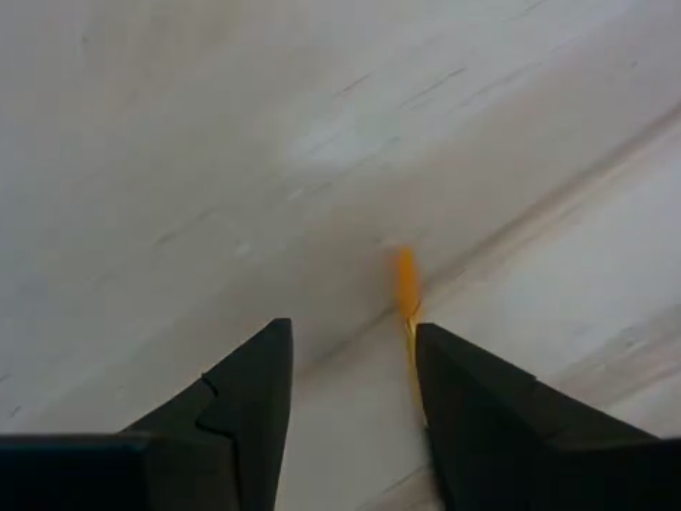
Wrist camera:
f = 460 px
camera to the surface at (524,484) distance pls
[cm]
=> The surface at (524,484) sits about 6.3 centimetres away.
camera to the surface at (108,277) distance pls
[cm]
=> The surface at (108,277) sits about 9.8 centimetres away.
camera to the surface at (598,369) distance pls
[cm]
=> The surface at (598,369) sits about 15.1 centimetres away.
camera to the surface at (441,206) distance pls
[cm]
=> The surface at (441,206) sits about 11.6 centimetres away.
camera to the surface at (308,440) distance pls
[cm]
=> The surface at (308,440) sits about 12.8 centimetres away.
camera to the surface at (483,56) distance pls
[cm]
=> The surface at (483,56) sits about 10.6 centimetres away.
